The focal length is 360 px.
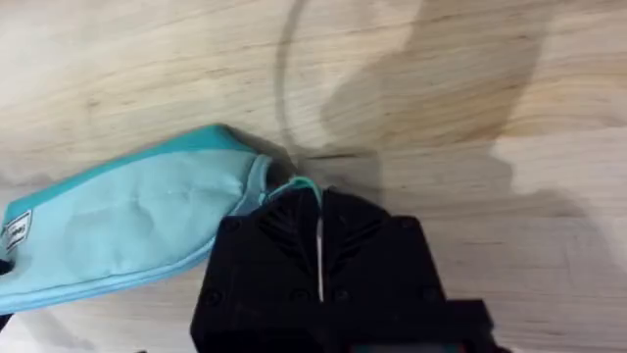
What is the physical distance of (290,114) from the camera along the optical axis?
8.21 inches

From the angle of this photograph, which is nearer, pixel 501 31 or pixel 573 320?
pixel 501 31

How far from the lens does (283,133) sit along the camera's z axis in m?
0.214

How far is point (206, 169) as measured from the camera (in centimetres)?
21.8

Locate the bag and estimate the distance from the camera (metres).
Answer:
(128,226), 0.223 metres

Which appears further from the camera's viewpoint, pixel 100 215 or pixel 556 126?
pixel 100 215

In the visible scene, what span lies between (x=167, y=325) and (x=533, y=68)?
330 millimetres

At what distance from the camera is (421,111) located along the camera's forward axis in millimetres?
188

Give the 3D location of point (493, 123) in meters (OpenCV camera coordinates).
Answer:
(0.088, -0.024, 0.180)

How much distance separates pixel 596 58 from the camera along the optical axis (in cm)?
15.9

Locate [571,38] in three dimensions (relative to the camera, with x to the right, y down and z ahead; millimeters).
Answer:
(112, -59, 158)

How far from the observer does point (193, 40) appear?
0.684 ft

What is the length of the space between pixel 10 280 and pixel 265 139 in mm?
185

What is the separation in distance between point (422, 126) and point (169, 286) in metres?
0.236

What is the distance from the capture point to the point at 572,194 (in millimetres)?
182

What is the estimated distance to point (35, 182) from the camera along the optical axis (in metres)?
0.293

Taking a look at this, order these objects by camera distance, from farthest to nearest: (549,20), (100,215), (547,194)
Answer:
(100,215), (547,194), (549,20)
